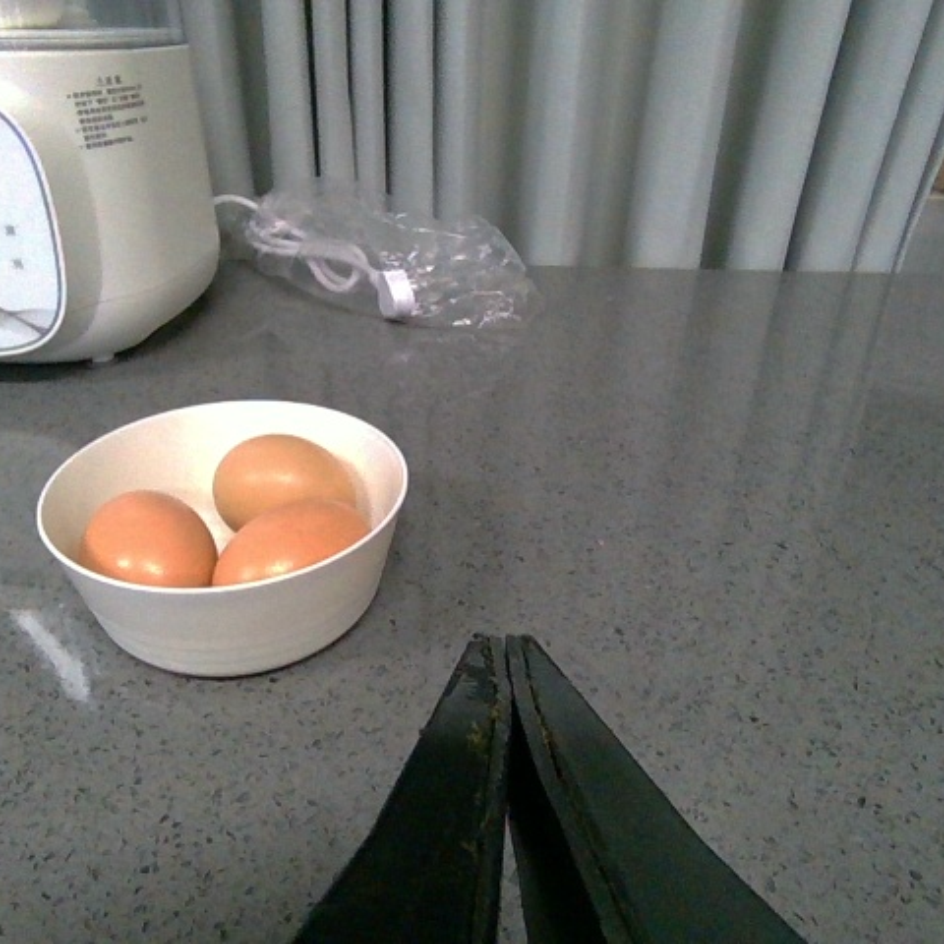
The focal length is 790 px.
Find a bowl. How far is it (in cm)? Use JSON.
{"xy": [250, 628], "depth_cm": 22.4}
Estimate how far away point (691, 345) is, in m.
0.508
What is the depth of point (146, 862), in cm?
19.4
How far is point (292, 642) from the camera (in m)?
0.237
